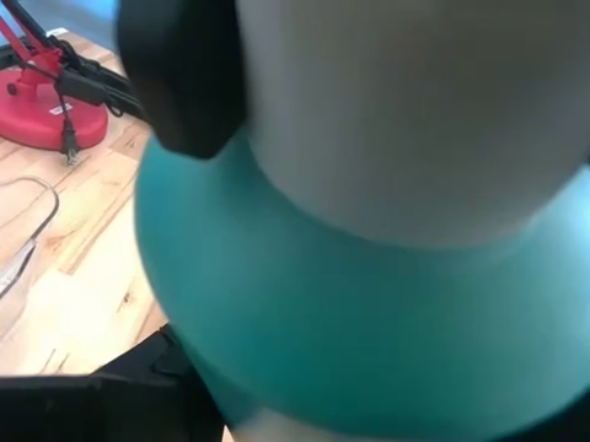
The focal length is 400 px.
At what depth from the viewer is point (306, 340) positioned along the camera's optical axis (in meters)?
0.049

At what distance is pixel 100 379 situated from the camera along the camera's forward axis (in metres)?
0.035

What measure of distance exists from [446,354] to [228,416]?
1.55 inches

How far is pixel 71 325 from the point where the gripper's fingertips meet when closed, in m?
0.293

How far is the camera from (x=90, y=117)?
50.2cm

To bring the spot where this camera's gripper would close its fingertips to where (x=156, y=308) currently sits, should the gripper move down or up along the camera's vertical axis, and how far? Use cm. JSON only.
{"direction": "down", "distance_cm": 6.3}

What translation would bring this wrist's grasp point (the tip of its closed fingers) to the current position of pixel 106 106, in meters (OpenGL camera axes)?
(-0.280, 0.186, -0.456)

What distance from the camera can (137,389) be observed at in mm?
36

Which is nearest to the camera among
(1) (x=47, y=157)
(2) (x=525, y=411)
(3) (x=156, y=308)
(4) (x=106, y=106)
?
(2) (x=525, y=411)

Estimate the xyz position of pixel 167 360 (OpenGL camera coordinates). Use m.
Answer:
(-0.020, -0.022, -0.062)

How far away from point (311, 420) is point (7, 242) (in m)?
0.401

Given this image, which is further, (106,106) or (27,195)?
(106,106)

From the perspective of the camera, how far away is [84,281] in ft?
1.172

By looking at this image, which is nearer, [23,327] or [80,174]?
[23,327]

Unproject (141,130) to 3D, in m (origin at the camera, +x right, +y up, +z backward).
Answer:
(-0.231, 0.136, -0.592)

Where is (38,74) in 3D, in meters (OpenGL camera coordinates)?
(-0.297, 0.170, -0.450)

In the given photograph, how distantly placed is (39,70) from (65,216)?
0.179m

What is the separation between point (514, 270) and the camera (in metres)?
0.054

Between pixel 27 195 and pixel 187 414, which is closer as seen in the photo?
pixel 187 414

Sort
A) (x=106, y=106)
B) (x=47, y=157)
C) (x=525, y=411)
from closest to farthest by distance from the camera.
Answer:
(x=525, y=411), (x=47, y=157), (x=106, y=106)

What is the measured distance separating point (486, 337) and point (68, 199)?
18.12 inches

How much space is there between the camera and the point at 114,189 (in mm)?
468

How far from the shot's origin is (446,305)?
5.1 cm

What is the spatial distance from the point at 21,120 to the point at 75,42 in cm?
34.5

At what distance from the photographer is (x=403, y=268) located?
52 mm

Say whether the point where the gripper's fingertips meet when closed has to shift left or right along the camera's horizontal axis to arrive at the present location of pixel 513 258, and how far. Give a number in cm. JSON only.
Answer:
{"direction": "right", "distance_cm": 2.3}
